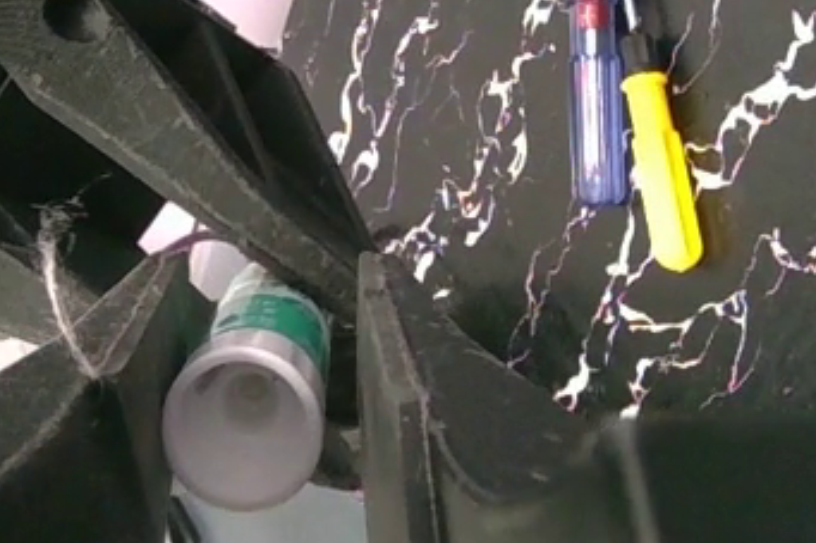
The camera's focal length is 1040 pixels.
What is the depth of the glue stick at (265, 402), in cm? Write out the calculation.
True size ≈ 1.9 cm
Edges: (190, 360), (321, 434)
Apparent size = √((321 - 190)² + (434 - 360)²) = 150 px
Distance from the camera = focal length · true size / apparent size = 1040 · 1.9 / 150 = 13.2 cm
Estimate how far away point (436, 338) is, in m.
0.105
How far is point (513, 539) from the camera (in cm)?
5.0
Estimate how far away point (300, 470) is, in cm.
13.0
